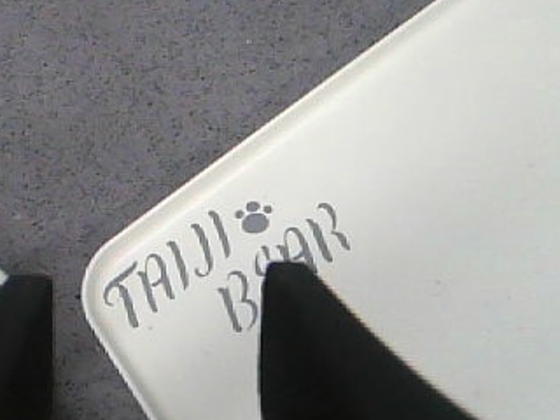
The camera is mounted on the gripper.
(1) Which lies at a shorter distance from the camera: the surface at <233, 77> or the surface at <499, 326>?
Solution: Between the surface at <499, 326> and the surface at <233, 77>, the nearer to the camera turns out to be the surface at <499, 326>.
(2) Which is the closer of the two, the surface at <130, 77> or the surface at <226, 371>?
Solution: Between the surface at <130, 77> and the surface at <226, 371>, the one closer to the camera is the surface at <226, 371>.
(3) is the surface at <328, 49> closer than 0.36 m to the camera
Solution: No.
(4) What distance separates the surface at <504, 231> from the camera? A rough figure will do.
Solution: The camera depth at the surface at <504, 231> is 0.47 m.
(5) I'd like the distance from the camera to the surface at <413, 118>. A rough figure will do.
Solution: The camera sees the surface at <413, 118> at a depth of 0.50 m.
